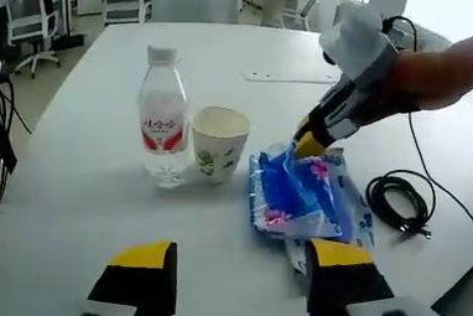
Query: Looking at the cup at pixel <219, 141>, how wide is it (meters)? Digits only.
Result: 0.060
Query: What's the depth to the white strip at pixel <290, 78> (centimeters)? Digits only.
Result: 66.5
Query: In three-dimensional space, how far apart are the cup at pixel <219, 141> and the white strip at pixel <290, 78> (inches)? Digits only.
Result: 16.9
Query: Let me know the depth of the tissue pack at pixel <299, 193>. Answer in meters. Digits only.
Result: 0.295
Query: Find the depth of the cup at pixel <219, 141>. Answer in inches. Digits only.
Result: 11.5
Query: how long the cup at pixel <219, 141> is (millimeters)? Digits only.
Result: 98
